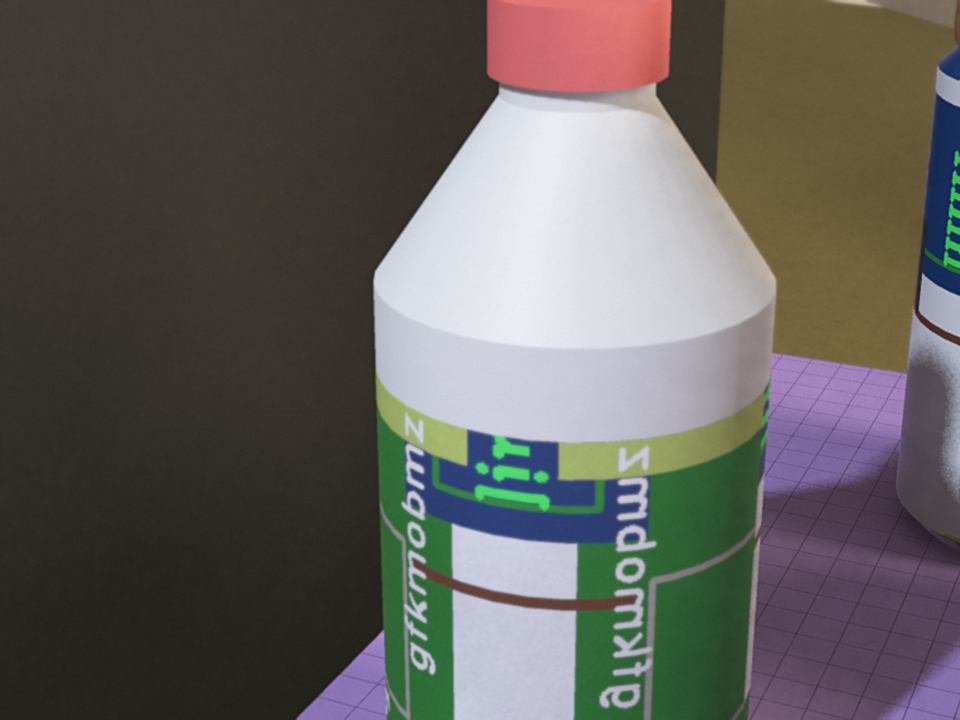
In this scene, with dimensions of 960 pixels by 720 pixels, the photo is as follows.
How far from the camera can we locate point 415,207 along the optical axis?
0.764 metres

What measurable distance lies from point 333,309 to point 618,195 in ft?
1.597

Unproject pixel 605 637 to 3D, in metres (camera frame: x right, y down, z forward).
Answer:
(0.021, 0.046, 0.272)

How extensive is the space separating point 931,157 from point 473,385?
0.629ft

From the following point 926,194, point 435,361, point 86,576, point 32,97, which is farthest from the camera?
point 86,576

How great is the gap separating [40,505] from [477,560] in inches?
15.83

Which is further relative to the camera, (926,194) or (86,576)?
(86,576)

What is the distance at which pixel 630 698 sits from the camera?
0.277 meters

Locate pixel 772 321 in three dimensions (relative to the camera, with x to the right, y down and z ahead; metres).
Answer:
(0.050, -0.007, 0.277)

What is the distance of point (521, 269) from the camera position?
0.257 meters

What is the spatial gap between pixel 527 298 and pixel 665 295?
2.2cm

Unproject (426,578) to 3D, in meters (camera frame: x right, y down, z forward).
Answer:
(-0.009, 0.037, 0.280)

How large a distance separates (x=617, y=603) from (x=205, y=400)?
442 mm

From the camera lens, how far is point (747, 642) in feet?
0.968

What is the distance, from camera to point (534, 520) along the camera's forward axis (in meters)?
0.264

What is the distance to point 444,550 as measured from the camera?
275 millimetres

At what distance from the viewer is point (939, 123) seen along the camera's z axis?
39.7cm

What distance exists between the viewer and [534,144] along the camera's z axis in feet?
0.856

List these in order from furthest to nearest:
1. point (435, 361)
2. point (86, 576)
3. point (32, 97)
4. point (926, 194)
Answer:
point (86, 576)
point (32, 97)
point (926, 194)
point (435, 361)

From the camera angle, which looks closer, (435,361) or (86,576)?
(435,361)

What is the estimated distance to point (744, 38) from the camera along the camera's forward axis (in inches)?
183.07

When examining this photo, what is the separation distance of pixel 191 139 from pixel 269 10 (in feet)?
0.209
